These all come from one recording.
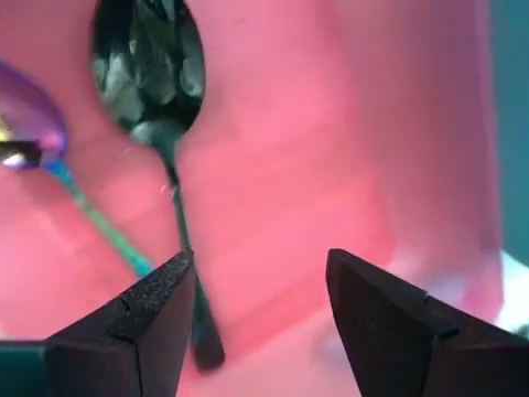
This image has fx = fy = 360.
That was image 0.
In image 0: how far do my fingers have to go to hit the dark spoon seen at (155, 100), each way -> 39 millimeters left, 45 millimeters up, 48 millimeters forward
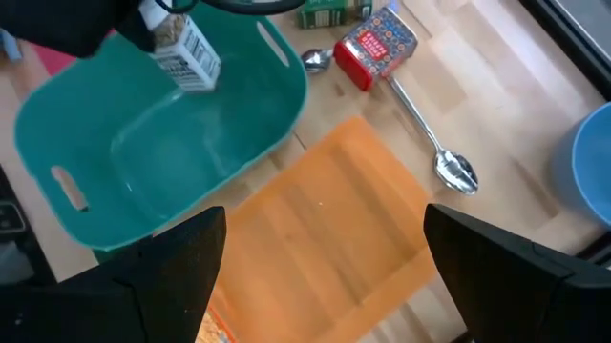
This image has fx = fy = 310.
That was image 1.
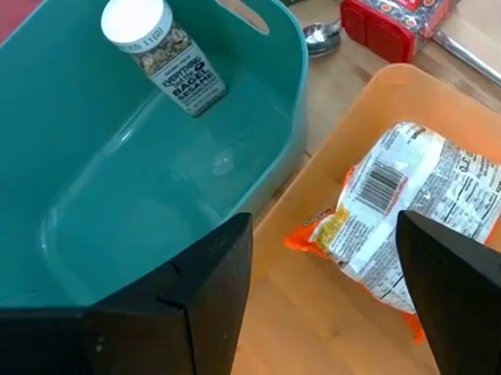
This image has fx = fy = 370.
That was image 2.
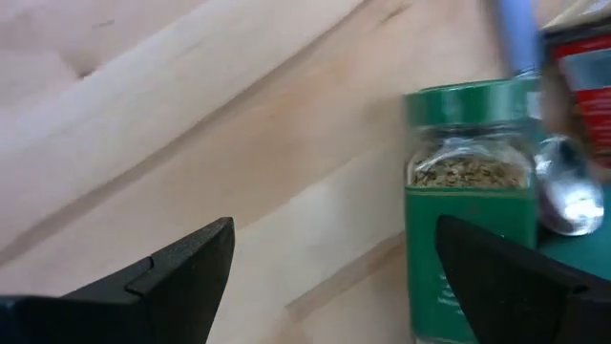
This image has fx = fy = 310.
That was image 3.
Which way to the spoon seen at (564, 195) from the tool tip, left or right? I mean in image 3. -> right
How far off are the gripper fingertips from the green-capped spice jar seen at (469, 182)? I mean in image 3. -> 45 millimeters
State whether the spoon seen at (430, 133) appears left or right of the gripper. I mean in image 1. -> right
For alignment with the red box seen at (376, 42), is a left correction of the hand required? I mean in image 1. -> no
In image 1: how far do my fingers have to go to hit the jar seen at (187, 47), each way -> 122 millimeters left, 61 millimeters up, 220 millimeters forward
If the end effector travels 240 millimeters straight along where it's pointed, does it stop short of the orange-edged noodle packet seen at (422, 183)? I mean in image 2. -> no
